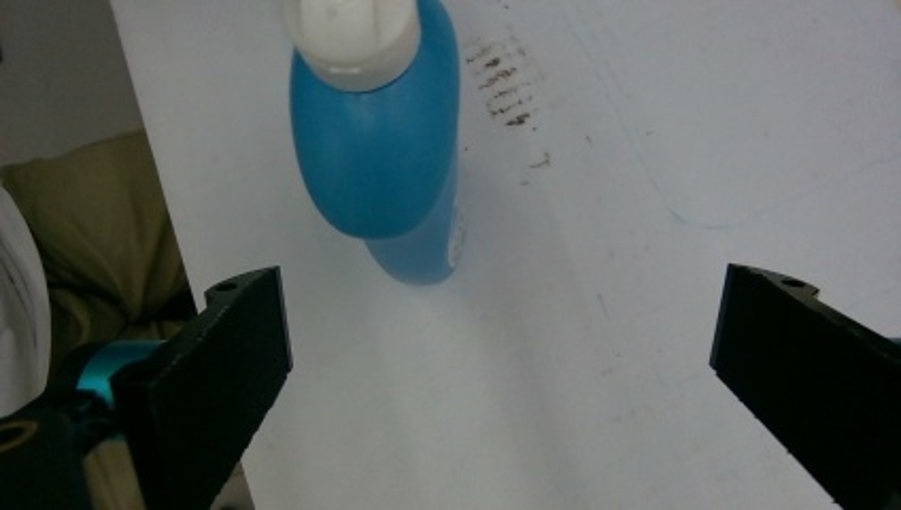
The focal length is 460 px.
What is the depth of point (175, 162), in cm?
31.6
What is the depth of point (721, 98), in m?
0.302
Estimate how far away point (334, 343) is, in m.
0.288
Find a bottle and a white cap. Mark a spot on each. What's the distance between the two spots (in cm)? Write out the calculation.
Bottle: at (372, 64), depth ≈ 11.3 cm
White cap: at (355, 37), depth ≈ 10.7 cm
Offset in the image plane ≈ 0.5 cm
Depth offset = 11.3 - 10.7 = 0.6 cm
Straight-line distance = √(offset in the image plane² + depth offset²) = √(0.5² + 0.6²) = 0.8 cm
